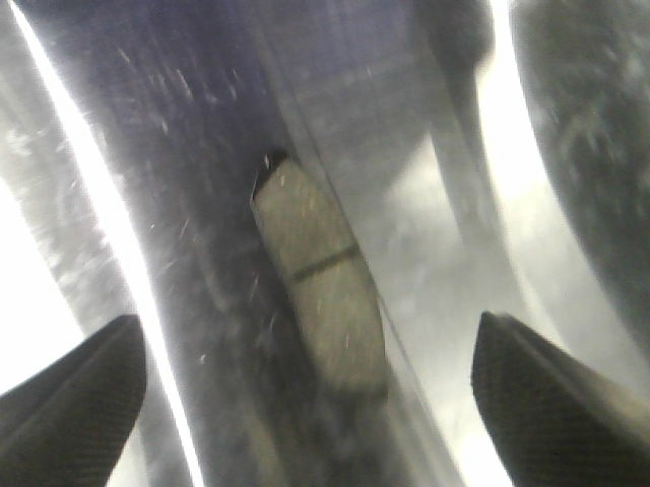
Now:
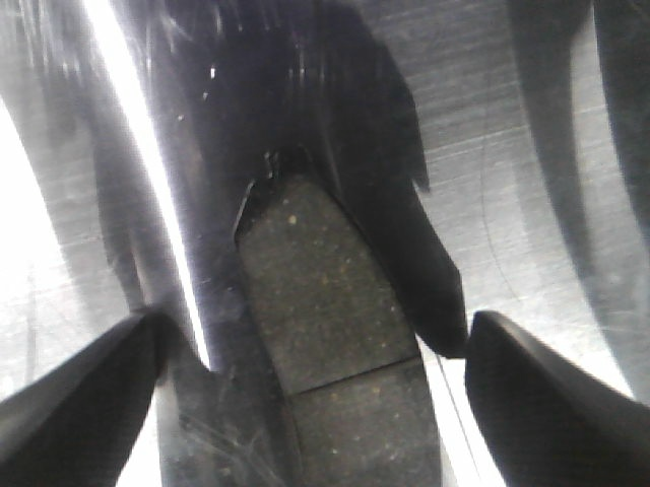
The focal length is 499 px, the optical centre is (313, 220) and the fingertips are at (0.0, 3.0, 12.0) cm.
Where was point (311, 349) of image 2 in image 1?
[299, 249]
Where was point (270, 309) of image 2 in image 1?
[275, 230]
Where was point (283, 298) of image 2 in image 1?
[282, 223]
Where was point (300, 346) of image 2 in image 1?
[293, 248]
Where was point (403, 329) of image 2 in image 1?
[348, 231]
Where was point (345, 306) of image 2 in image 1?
[315, 223]
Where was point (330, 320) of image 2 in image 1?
[308, 231]
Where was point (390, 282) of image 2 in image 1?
[338, 208]
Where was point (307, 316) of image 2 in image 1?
[295, 231]
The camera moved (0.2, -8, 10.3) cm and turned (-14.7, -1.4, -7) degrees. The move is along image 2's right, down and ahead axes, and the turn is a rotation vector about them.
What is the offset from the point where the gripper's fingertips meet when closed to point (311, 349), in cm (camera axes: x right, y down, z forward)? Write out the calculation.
Match in image 1: (299, 249)
Lens distortion: small
Corrected for the turn = (299, 249) rotated by (14.7, 1.4, 7) degrees = (316, 119)
Parallax in y = 119 - 349 = -230 px
Pixels from centre = 119 - 220 = -101 px
Depth = (focal length * move down - pixels from centre * move ahead) / parallax = (499 * (-8) - (-101) * 10.3) / (-230) = (-3992 - (-1040.3)) / (-230) = -2951.7 / (-230) = 12.8 cm
Right of the camera = (x - centre x) * depth / focal length = (311 - 313) * 12.8 / 499 = -0.1 cm
Down from the camera = (y - centre y) * depth / focal length = (349 - 220) * 12.8 / 499 = 3.3 cm
From the fingertips = (right, down, depth) - fingertips = (-0.1, 3.3, 12.8) - (0.0, 3.0, 12.0) = (-0.1, 0.3, 0.8) cm
Between the fingers? maybe
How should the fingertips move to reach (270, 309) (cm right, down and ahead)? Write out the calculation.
Match in image 1: (275, 230)
Lens distortion: small
Corrected for the turn = (275, 230) rotated by (14.7, 1.4, 7) degrees = (293, 96)
Parallax in y = 96 - 309 = -213 px
Pixels from centre = 96 - 220 = -124 px
Depth = (focal length * move down - pixels from centre * move ahead) / parallax = (499 * (-8) - (-124) * 10.3) / (-213) = (-3992 - (-1277.2)) / (-213) = -2714.8 / (-213) = 12.7 cm
Right of the camera = (x - centre x) * depth / focal length = (270 - 313) * 12.7 / 499 = -1.1 cm
Down from the camera = (y - centre y) * depth / focal length = (309 - 220) * 12.7 / 499 = 2.3 cm
From the fingertips = (right, down, depth) - fingertips = (-1.1, 2.3, 12.7) - (0.0, 3.0, 12.0) = (-1.1, -0.7, 0.7) cm
Between the fingers? maybe
